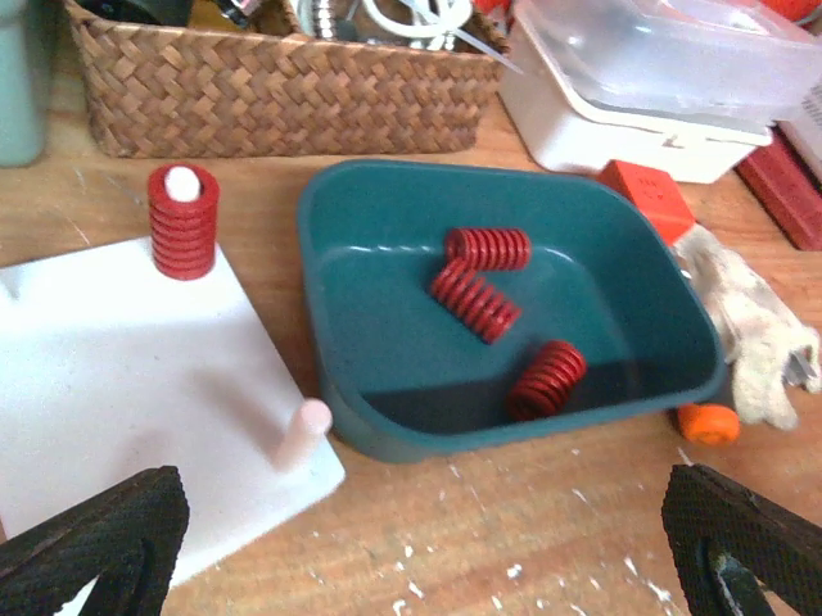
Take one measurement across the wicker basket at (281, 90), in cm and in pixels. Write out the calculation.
Physical size ≈ 25.0 cm
Edge pixels: (84, 77), (476, 130)
Size in pixels = √((476 - 84)² + (130 - 77)²) = 396 px
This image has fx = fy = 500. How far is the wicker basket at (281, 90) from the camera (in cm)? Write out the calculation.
Distance from the camera = focal length × physical size / size in pixels = 500 × 25.0 / 396 = 31.6 cm
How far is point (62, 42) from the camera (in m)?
0.325
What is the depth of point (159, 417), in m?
0.216
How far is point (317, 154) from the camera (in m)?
0.346
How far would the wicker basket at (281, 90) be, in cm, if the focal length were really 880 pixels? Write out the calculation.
Distance from the camera = focal length × physical size / size in pixels = 880 × 25.0 / 396 = 55.6 cm
